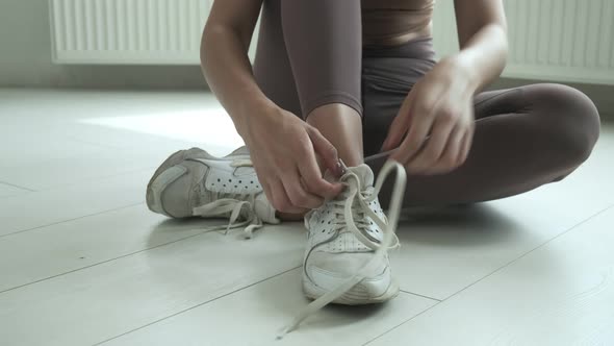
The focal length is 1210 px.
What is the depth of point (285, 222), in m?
1.762
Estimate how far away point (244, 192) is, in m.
1.752
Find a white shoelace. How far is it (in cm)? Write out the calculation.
Pixel: (362, 236)
Edges: (281, 338), (400, 165)
Size in the image = √((400 − 281)² + (338 − 165)²) = 210 px
Real size ≈ 23.0 cm
Depth = focal length × real size ÷ size in the image = 1210 × 23.0 ÷ 210 = 132.5 cm
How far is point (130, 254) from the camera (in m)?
1.593
